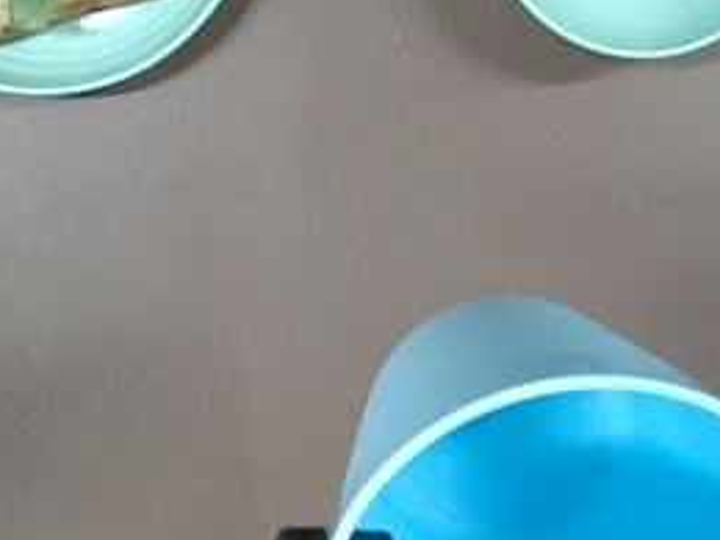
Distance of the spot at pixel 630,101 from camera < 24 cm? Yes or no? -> No.
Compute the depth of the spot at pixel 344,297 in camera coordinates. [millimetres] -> About 516 mm.
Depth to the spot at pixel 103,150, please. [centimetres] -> About 51.3 cm.
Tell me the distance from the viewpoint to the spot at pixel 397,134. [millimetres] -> About 506 mm.
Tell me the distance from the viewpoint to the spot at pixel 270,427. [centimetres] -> About 52.5 cm.
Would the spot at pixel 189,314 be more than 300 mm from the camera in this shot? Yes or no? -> Yes.
